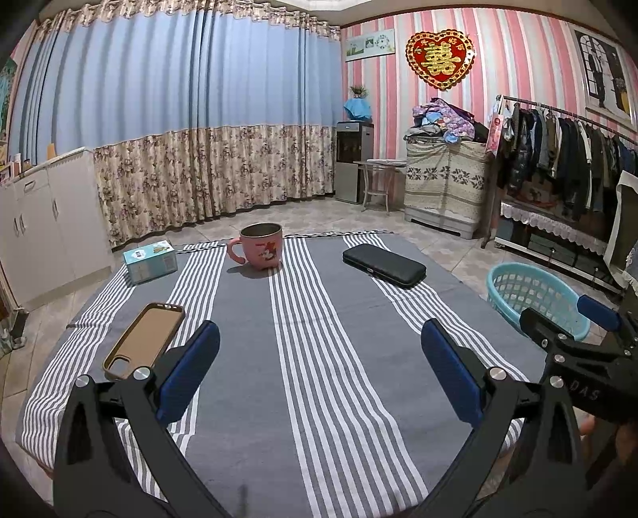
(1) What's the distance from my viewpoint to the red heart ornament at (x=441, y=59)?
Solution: 1.77 metres.
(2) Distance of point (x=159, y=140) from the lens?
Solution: 1.69 metres.
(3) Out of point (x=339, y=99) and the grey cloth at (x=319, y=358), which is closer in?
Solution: The grey cloth at (x=319, y=358).
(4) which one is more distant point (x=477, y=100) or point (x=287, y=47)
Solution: Point (x=287, y=47).
